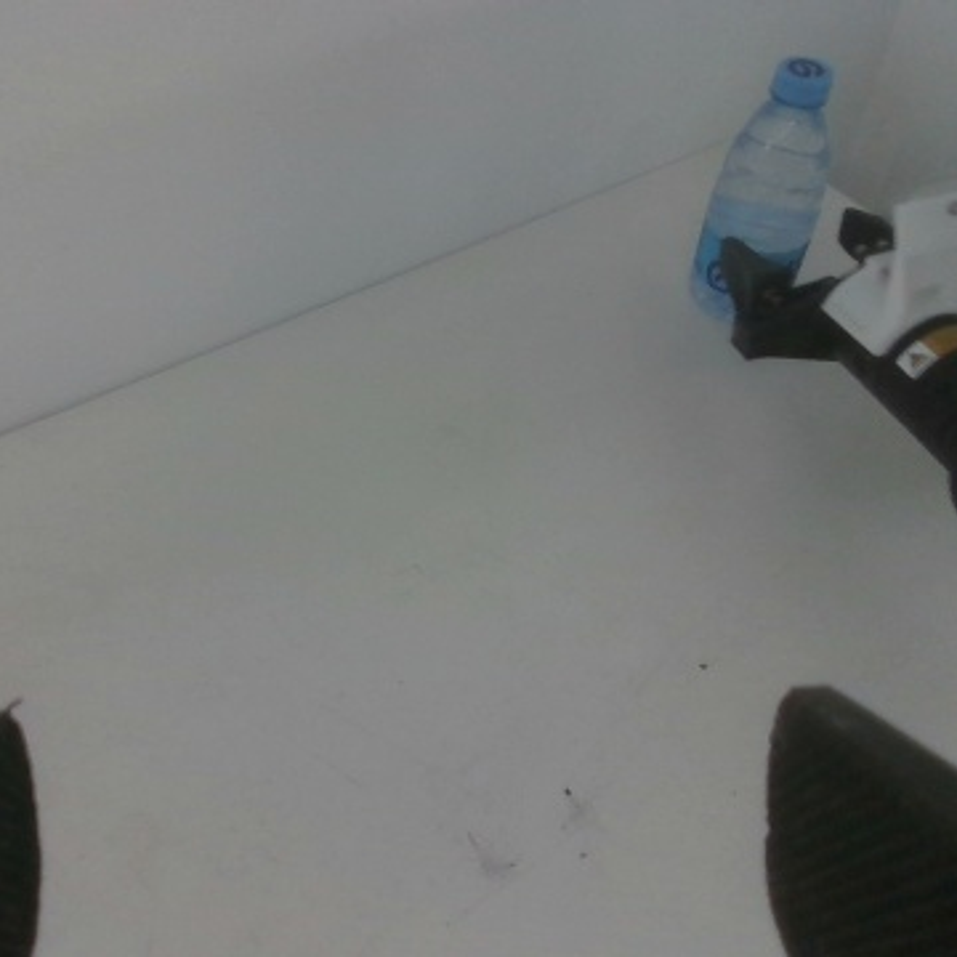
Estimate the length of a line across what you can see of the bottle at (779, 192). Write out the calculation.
Real size ~ 6.1 cm
Endpoints: (721, 173), (820, 206)
Apparent size = sqrt((820 - 721)**2 + (206 - 173)**2) = 104 px
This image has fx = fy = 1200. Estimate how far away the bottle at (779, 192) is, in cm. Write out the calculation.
Depth = focal length * real size / apparent size = 1200 * 6.1 / 104 = 70.4 cm
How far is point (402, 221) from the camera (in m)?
0.766
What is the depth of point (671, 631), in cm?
60.7
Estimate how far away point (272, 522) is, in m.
0.654
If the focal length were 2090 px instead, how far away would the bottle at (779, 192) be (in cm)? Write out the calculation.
Depth = focal length * real size / apparent size = 2090 * 6.1 / 104 = 122.6 cm
